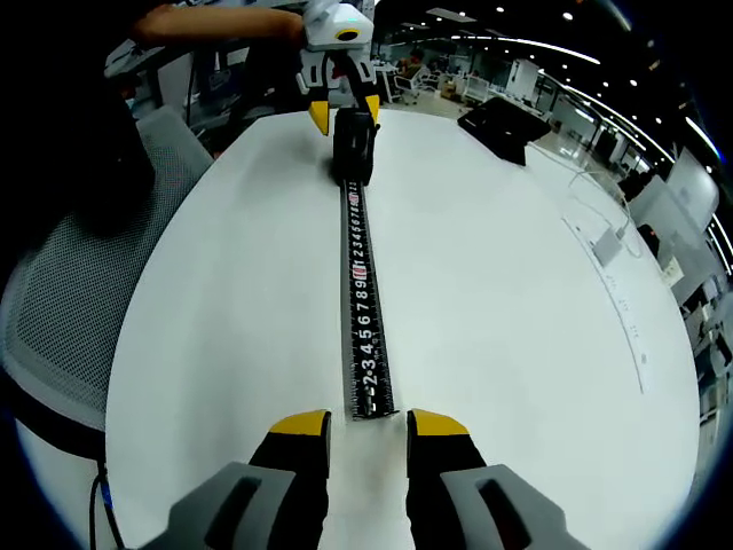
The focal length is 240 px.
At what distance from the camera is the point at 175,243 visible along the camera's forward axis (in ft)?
0.669

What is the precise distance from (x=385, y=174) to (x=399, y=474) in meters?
0.314

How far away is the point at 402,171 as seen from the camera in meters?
0.298

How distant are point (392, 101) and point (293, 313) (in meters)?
4.273

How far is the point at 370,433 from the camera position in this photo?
0.427ft

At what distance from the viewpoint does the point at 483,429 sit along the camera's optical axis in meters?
0.133

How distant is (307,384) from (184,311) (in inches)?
4.92

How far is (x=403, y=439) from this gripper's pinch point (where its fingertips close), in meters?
0.034

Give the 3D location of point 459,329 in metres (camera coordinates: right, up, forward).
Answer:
(0.069, -0.029, 0.174)

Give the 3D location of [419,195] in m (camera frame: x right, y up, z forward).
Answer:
(0.060, 0.114, 0.266)

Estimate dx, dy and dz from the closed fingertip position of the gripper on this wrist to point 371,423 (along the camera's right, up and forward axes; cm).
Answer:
(-0.2, -1.9, 0.8)

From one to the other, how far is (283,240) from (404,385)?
0.531 feet

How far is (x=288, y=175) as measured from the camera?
0.914ft

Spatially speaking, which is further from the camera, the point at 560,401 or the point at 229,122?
the point at 229,122

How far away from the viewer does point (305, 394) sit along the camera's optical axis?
0.141m

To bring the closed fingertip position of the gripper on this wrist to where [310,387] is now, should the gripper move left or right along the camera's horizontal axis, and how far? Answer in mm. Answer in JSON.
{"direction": "left", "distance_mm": 41}

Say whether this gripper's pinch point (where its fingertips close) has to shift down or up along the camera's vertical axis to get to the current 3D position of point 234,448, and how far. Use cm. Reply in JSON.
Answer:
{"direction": "down", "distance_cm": 3.8}

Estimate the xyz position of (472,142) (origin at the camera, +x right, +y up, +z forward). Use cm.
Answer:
(22.5, 32.3, 41.9)

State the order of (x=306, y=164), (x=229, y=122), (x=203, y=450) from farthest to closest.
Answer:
1. (x=229, y=122)
2. (x=306, y=164)
3. (x=203, y=450)

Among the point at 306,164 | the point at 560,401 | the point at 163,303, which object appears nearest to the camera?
the point at 560,401

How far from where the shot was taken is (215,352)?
0.485 feet

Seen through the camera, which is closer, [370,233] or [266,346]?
[266,346]

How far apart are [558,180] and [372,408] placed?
615mm

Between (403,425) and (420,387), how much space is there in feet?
0.091

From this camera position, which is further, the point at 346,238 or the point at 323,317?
the point at 346,238

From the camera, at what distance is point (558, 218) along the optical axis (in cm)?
29.0

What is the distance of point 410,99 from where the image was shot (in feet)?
10.515
